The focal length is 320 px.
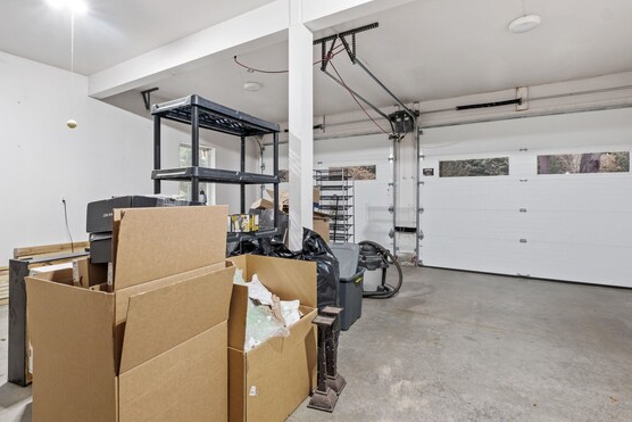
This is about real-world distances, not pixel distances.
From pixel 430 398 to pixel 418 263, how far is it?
4.04 meters

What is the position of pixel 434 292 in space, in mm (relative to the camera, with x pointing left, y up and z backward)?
(-1540, -1056, -4185)

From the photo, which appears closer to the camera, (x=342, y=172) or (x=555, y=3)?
(x=555, y=3)

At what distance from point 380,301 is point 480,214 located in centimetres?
269

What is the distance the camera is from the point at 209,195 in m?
6.49

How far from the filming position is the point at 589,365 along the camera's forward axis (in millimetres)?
2369

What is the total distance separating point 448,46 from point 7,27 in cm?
474

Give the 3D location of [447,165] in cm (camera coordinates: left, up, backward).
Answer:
(-228, 80, -554)

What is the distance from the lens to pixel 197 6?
2.87 metres

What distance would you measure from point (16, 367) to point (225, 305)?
1.82 meters

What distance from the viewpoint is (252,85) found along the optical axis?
4.78 m

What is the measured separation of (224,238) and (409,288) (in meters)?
3.51

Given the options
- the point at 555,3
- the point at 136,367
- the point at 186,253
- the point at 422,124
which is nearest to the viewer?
the point at 136,367

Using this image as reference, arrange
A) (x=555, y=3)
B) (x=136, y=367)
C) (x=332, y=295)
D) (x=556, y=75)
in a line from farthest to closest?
(x=556, y=75), (x=555, y=3), (x=332, y=295), (x=136, y=367)

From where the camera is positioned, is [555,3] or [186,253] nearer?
[186,253]

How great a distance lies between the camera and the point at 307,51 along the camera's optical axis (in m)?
2.75

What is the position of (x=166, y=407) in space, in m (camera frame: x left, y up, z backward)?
(0.53, -0.70, -1.15)

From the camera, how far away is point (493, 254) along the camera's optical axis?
5.21 metres

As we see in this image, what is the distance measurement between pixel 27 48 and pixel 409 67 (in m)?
4.69

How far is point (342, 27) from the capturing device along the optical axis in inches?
123

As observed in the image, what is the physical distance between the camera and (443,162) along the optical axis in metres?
5.57

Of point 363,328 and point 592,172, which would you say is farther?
point 592,172

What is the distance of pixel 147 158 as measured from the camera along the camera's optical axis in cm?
532
